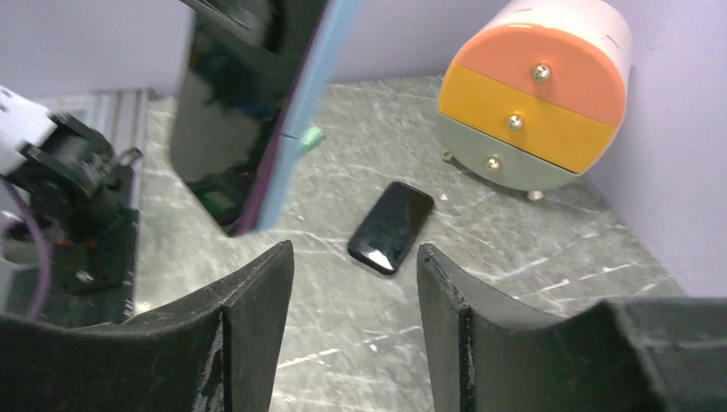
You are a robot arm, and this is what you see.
Q: The spot at 238,141 closer than 10 cm to the lens? Write 1 for yes and 0 for no.
A: 0
Q: distance camera the spot at 84,275
Tell me briefly.
A: The spot at 84,275 is at a depth of 42.9 cm.
Q: Is the spot at 586,130 nearer the camera than the spot at 635,150 is? Write 1 for yes and 0 for no.
A: 1
Q: Would you say the spot at 463,63 sits under 80 cm away from the camera? Write 1 for yes and 0 for no.
A: 1
Q: How far from the camera would you say the spot at 670,321 is? Tell me briefly.
A: The camera is separated from the spot at 670,321 by 3.3 cm.
Q: Distance of the spot at 321,191 relative to the spot at 635,150? Tell me briefly.
A: The distance from the spot at 635,150 to the spot at 321,191 is 48.1 cm.
